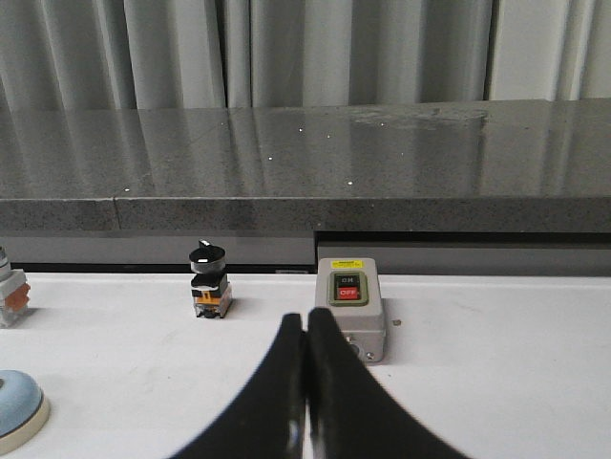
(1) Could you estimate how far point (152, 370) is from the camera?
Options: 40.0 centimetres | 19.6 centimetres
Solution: 40.0 centimetres
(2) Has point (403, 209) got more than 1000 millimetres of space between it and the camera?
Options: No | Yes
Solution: No
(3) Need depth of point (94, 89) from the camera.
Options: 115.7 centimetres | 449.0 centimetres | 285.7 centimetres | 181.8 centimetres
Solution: 115.7 centimetres
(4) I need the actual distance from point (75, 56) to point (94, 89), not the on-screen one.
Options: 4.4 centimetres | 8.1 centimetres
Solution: 8.1 centimetres
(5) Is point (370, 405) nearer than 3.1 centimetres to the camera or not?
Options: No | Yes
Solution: No
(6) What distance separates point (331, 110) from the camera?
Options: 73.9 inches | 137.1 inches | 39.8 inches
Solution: 39.8 inches
